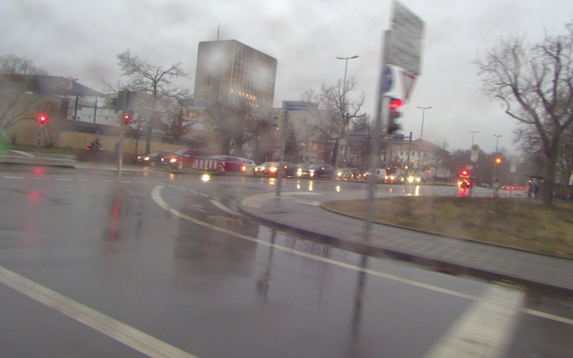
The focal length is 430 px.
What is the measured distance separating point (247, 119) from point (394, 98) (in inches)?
2350

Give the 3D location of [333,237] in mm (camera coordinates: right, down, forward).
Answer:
(1052, 1247, 9594)

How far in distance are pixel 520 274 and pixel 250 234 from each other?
526cm

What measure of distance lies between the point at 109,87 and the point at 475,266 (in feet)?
164

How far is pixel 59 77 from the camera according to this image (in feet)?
225

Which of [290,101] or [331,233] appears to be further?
[290,101]

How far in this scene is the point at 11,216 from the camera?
321 inches

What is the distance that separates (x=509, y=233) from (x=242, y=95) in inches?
2352

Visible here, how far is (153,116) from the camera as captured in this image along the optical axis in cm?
5573

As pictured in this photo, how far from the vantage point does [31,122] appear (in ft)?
168

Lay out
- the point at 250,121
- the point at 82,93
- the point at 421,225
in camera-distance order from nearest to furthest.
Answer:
the point at 421,225, the point at 250,121, the point at 82,93

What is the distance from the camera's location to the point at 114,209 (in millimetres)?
10327

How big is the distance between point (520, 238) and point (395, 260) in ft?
16.2

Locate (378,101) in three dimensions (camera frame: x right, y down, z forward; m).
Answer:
(2.12, -1.73, 9.85)

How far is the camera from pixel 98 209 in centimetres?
1024

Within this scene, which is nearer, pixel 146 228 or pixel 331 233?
pixel 146 228

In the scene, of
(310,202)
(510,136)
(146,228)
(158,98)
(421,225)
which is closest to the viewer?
(146,228)

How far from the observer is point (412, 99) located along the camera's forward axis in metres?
10.1

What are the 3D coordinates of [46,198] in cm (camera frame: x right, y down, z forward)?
(-587, 44, 1095)

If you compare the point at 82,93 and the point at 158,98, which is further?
the point at 82,93

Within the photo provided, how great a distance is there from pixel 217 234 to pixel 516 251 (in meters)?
6.74

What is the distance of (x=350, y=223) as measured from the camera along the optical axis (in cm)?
1174

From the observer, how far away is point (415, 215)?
13.2 m
